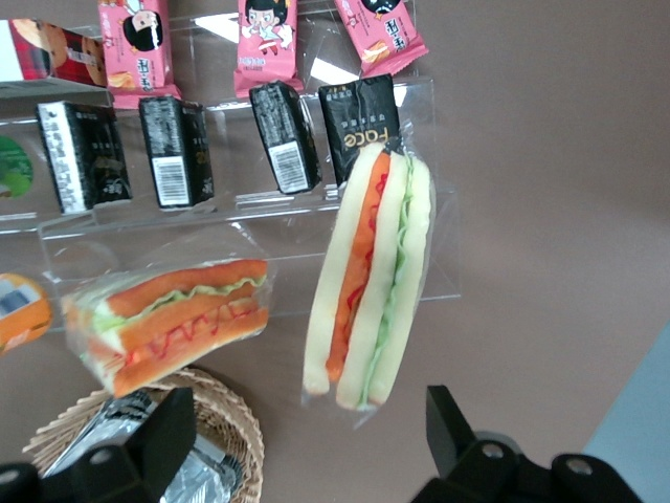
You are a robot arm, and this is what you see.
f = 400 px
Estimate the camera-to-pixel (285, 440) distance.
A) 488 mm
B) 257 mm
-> A)
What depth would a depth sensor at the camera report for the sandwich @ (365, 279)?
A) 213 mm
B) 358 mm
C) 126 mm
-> A)
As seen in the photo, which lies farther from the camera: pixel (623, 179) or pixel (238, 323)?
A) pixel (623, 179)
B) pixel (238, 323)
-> A)
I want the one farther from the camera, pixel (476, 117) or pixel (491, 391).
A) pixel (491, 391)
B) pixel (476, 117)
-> A)
